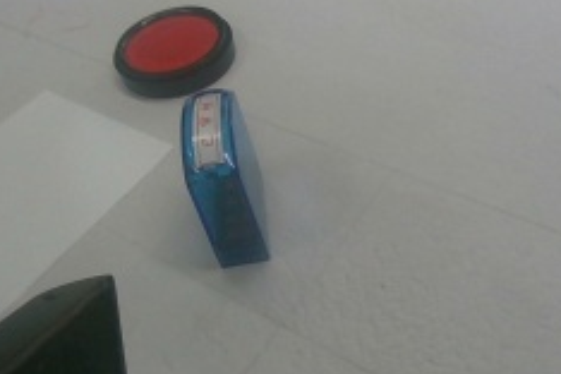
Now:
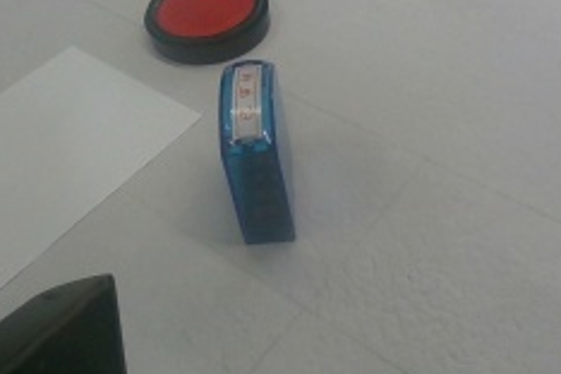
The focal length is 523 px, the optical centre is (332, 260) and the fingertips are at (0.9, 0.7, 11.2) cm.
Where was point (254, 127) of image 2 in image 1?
[215, 153]
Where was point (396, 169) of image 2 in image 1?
[364, 182]
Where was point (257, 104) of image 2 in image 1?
[218, 130]
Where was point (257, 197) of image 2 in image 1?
[227, 220]
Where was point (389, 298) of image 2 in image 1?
[364, 308]
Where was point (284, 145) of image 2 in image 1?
[249, 167]
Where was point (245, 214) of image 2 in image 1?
[217, 238]
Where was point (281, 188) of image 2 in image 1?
[248, 209]
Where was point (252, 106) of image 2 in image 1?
[213, 133]
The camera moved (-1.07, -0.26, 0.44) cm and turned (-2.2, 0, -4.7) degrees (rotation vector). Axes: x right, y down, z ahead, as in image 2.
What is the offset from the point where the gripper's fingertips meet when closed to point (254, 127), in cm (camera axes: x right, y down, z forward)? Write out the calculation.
Match in image 1: (215, 153)
Lens distortion: small
Corrected for the turn = (215, 153) rotated by (2.2, 0, 4.7) degrees = (224, 123)
Shift in x = 224 - 254 = -30 px
Pixels from centre = 224 - 332 = -108 px
Depth = (focal length * move right - pixels from centre * move ahead) / shift = (523 * (-1.07) - (-108) * 0.44) / (-30) = (-559.61 - (-47.52)) / (-30) = -512.09 / (-30) = 17.1 cm
Right of the camera = (x - centre x) * depth / focal length = (254 - 332) * 17.1 / 523 = -2.6 cm
Down from the camera = (y - centre y) * depth / focal length = (127 - 260) * 17.1 / 523 = -4.3 cm
From the fingertips = (right, down, depth) - fingertips = (-2.6, -4.3, 17.1) - (0.9, 0.7, 11.2) = (-3.5, -5.0, 5.9) cm
Between the fingers? no
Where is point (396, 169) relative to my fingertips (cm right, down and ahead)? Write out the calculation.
Match in image 1: (364, 182)
Lens distortion: small
Corrected for the turn = (364, 182) rotated by (2.2, 0, 4.7) degrees = (371, 164)
Shift in x = 371 - 396 = -25 px
Pixels from centre = 371 - 332 = 39 px
Depth = (focal length * move right - pixels from centre * move ahead) / shift = (523 * (-1.07) - 39 * 0.44) / (-25) = (-559.61 - 17.16) / (-25) = -576.77 / (-25) = 23.1 cm
Right of the camera = (x - centre x) * depth / focal length = (396 - 332) * 23.1 / 523 = 2.8 cm
Down from the camera = (y - centre y) * depth / focal length = (169 - 260) * 23.1 / 523 = -4.0 cm
From the fingertips = (right, down, depth) - fingertips = (2.8, -4.0, 23.1) - (0.9, 0.7, 11.2) = (1.9, -4.7, 11.9) cm
Between the fingers? no
